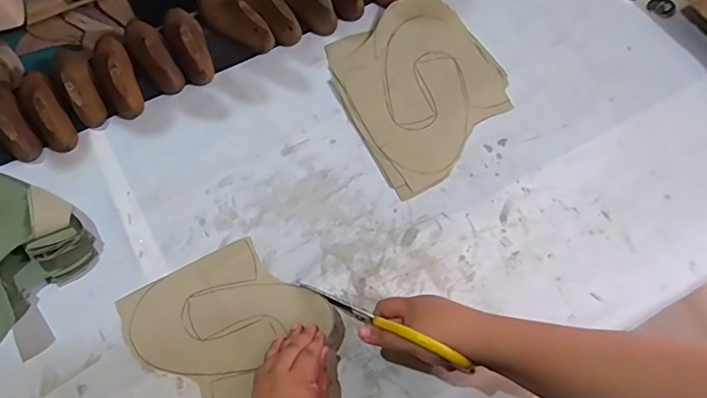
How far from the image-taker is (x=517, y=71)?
75.5cm

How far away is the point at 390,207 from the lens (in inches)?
26.00

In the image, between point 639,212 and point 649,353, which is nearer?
point 649,353

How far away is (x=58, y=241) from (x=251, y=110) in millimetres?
306

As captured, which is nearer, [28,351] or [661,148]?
[28,351]

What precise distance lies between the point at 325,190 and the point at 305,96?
0.148m

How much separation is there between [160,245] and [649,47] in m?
0.734

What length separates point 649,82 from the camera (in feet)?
2.462

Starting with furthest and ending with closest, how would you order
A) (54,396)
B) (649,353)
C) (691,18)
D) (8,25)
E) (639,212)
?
(691,18) > (639,212) > (8,25) > (54,396) > (649,353)

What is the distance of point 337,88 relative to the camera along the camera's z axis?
0.723 metres

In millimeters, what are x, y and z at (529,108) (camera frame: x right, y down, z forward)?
(237, -122, 731)

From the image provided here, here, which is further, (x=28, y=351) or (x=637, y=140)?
(x=637, y=140)

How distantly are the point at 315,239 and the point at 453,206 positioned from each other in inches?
7.26

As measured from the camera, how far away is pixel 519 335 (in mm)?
465

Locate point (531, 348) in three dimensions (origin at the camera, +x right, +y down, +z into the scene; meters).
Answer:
(0.155, 0.133, 0.457)

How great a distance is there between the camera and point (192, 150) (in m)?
0.671

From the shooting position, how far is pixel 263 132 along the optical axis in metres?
0.689

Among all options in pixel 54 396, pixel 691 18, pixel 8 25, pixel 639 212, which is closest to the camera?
pixel 54 396

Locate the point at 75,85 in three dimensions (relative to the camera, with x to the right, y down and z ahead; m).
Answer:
(-0.369, -0.151, 0.636)

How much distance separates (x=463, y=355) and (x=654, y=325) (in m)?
1.010

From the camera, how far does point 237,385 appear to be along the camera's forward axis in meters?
0.554

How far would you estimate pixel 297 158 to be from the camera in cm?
68.0

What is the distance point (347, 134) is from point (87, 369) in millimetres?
447
